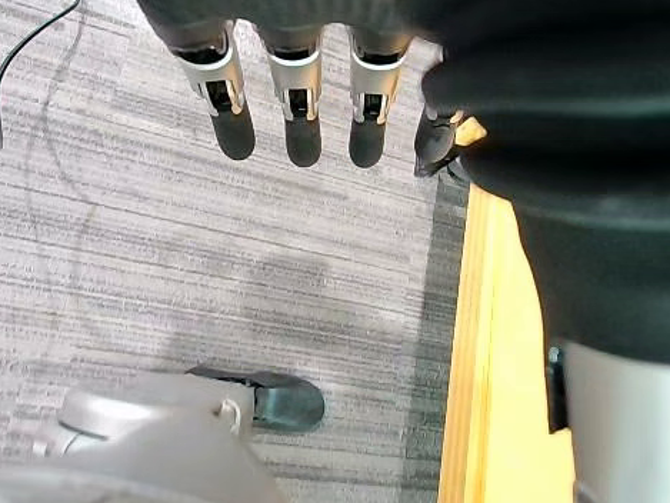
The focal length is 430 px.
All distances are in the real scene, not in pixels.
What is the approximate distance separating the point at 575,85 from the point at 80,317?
59.8cm

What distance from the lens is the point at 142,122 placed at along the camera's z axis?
0.589 metres

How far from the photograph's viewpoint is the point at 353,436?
0.593 metres

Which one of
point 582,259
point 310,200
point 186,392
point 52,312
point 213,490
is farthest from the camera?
point 310,200

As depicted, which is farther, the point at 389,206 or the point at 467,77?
the point at 389,206

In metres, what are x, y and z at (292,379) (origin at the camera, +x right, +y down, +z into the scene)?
(-0.056, 0.166, 0.574)

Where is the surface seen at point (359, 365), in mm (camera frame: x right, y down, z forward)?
(34, 158, 613)

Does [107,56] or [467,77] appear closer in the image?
[467,77]

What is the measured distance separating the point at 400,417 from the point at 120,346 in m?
0.380

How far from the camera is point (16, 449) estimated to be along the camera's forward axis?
1.616 ft

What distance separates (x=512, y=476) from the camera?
0.418m

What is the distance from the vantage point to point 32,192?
54.0 cm

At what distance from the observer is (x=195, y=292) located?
1.871ft

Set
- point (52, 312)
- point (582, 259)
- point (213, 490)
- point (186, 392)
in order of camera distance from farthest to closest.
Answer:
point (52, 312)
point (186, 392)
point (213, 490)
point (582, 259)

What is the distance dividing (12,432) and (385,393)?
1.457 feet

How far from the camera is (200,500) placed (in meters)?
0.125

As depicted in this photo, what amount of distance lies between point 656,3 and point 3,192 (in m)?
0.659

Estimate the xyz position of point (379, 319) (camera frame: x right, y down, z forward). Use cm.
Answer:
(6.4, 9.7, 63.2)

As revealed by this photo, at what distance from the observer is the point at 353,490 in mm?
580

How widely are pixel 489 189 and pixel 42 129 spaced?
65.0 centimetres

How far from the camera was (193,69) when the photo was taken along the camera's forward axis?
137 mm

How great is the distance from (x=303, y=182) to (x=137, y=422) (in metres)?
0.464

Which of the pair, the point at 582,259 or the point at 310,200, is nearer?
the point at 582,259
